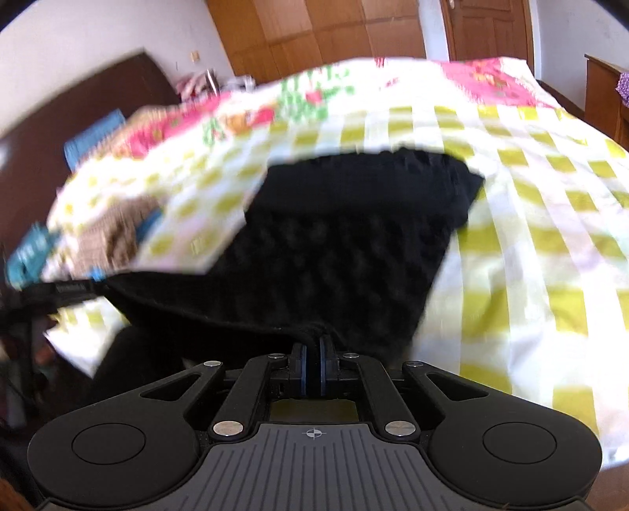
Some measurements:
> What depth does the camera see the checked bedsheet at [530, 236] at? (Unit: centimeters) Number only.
29.8
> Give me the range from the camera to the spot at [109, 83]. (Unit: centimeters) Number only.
99.5
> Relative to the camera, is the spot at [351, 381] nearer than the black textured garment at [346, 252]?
yes
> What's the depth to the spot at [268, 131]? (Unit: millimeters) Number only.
736
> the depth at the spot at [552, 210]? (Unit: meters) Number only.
0.322
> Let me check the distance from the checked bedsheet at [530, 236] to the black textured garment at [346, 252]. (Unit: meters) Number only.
0.243
